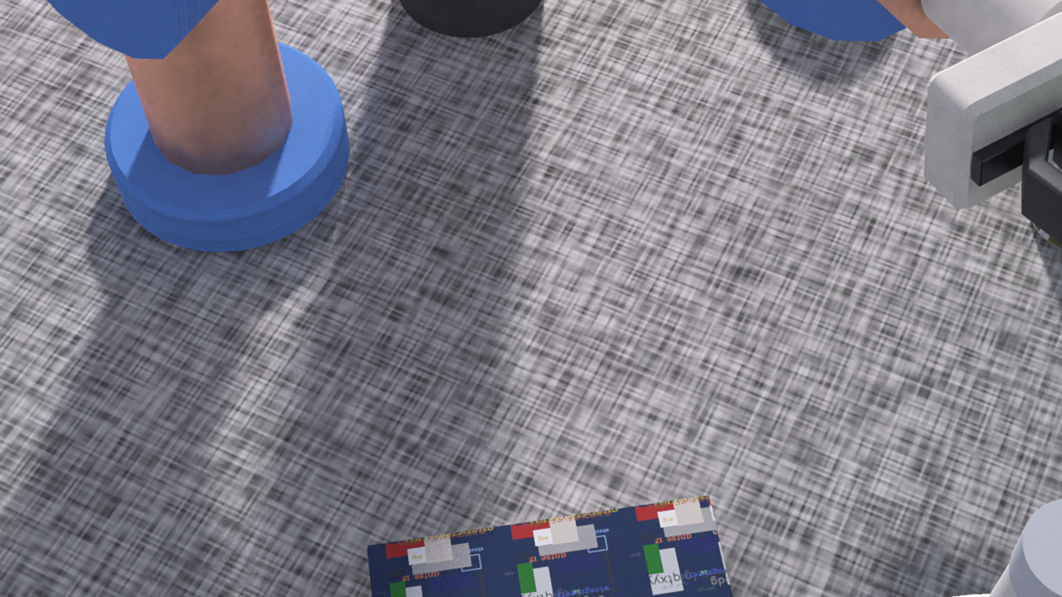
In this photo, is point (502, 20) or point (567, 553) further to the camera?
point (502, 20)

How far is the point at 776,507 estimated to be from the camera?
0.77 metres

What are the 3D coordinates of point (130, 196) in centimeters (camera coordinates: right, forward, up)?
(-20.7, 85.2, 5.2)

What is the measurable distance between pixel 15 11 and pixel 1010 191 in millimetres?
576

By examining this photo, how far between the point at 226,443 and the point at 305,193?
13.8 centimetres

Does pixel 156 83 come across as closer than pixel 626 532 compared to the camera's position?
No

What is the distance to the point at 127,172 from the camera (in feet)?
2.80

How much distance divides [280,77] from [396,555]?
0.26 meters

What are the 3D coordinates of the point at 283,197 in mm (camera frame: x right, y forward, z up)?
(-127, 844, 52)

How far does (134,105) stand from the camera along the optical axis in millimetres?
878

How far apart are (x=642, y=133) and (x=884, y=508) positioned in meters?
0.25

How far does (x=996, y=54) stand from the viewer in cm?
59.5

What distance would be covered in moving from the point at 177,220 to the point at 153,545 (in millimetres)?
171

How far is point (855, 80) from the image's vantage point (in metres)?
0.92

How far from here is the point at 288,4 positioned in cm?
96.5

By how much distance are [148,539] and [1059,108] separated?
0.45m

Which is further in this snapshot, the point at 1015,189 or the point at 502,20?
the point at 502,20

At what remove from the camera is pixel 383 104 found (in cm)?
92.0

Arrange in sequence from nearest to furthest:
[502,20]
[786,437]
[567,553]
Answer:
[567,553], [786,437], [502,20]

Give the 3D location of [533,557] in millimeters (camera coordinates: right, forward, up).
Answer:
(1, 735, -116)

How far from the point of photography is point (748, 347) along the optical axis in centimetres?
82.3

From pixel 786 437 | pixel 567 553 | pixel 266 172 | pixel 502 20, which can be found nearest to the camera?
pixel 567 553

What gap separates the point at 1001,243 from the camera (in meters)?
0.85
